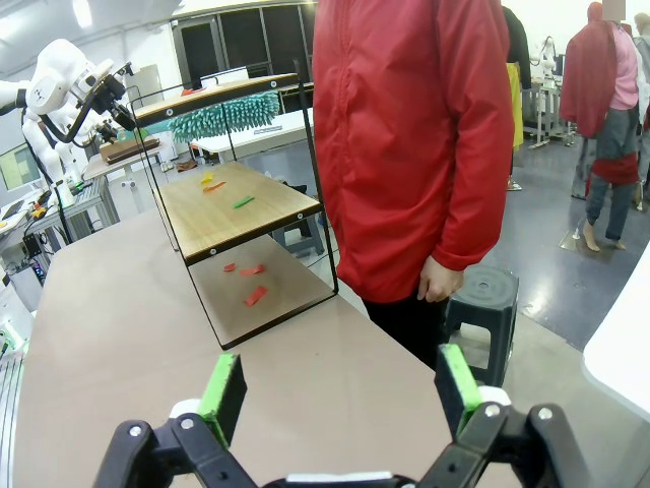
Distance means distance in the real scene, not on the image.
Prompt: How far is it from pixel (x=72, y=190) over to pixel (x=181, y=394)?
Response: 2302 millimetres

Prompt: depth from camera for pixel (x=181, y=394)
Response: 445 millimetres

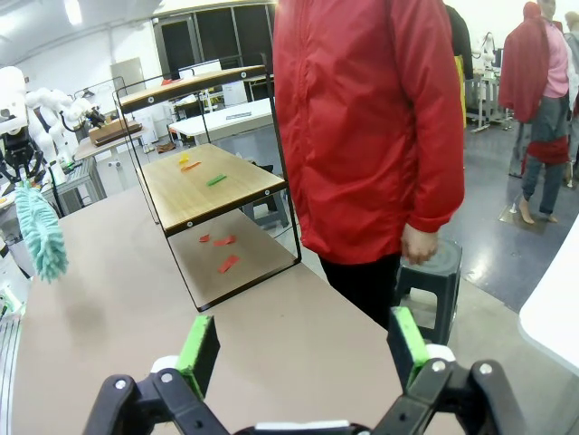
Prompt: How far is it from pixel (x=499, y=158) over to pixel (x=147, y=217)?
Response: 3225 millimetres

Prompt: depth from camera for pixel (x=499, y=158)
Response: 2766 millimetres

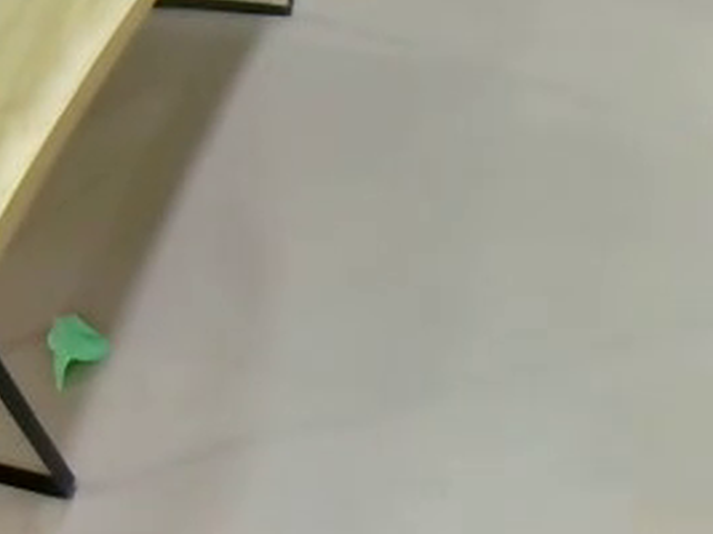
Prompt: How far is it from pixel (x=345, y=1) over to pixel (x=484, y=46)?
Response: 117 millimetres

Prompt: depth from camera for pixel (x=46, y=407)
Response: 516 millimetres

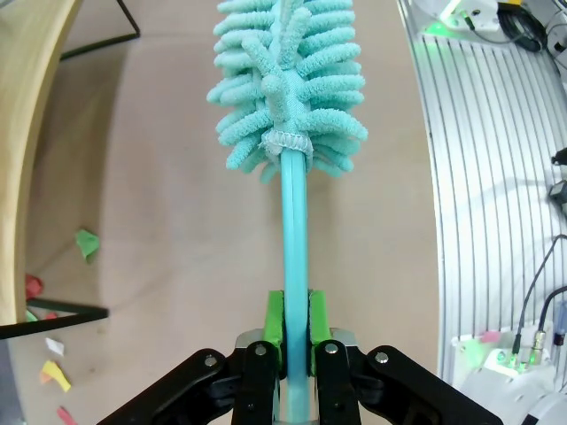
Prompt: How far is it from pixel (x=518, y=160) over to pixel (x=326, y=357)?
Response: 627 millimetres

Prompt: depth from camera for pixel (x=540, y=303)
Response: 465 millimetres

